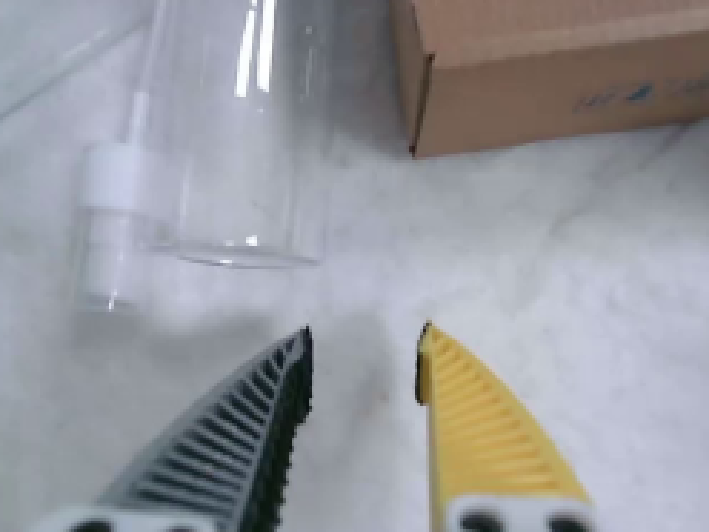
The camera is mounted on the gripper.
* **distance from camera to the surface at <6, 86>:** 19.8 cm
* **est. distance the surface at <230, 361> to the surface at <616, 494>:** 13.4 cm
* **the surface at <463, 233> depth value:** 18.2 cm
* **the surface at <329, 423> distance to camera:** 17.7 cm
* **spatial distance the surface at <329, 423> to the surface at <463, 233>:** 8.0 cm
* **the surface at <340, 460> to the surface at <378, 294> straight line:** 5.7 cm
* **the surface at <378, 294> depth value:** 18.2 cm
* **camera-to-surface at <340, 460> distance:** 17.5 cm
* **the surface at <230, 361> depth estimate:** 18.2 cm
